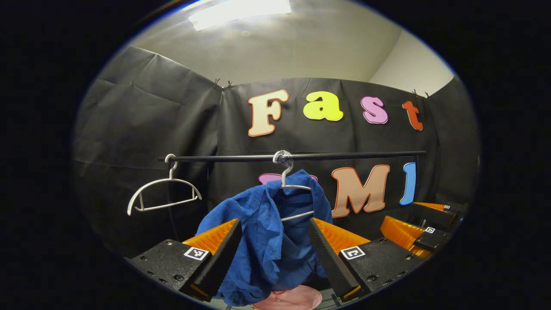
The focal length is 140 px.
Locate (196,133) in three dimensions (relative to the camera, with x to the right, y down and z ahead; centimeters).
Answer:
(-45.4, -15.3, 69.2)

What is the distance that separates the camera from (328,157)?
299mm

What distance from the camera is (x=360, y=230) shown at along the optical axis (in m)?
0.513

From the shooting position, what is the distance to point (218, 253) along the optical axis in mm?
71

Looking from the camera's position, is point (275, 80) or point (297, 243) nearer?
point (297, 243)

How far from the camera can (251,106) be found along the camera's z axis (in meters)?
0.860

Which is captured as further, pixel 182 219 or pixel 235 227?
pixel 182 219

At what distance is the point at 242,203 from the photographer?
233 millimetres

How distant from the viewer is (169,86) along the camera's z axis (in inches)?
19.20

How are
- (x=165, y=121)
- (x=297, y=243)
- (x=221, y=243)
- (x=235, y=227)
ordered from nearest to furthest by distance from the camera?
1. (x=221, y=243)
2. (x=235, y=227)
3. (x=297, y=243)
4. (x=165, y=121)

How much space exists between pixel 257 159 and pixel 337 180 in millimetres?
420

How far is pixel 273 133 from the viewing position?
2.464 ft

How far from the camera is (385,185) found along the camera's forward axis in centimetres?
51.6

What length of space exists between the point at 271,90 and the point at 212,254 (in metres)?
0.997

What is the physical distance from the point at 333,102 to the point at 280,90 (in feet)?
1.181

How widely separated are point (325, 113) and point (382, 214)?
70.3 centimetres

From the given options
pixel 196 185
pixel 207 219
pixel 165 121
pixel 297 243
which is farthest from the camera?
pixel 196 185

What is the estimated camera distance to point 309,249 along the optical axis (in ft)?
1.006

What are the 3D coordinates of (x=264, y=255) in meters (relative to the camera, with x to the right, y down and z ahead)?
(-0.021, 0.216, 0.203)

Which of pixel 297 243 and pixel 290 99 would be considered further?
pixel 290 99

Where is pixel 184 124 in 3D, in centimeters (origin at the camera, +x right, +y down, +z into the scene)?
(-49.0, -20.1, 60.8)

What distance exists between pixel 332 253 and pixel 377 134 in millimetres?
784

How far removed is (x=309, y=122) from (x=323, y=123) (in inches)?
2.98
